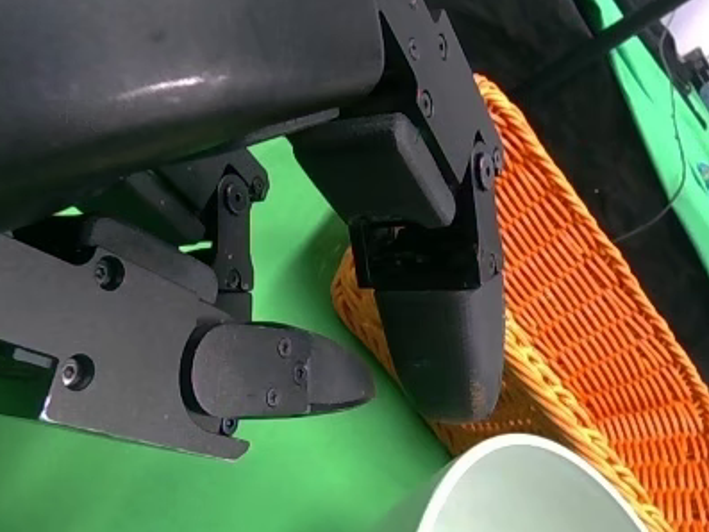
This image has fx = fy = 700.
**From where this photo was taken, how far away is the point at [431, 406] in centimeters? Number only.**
16.3

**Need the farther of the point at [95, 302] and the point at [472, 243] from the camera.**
point at [472, 243]

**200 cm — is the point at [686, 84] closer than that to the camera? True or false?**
true

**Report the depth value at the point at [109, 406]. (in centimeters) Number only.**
10.6

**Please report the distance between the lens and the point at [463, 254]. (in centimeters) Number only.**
14.1

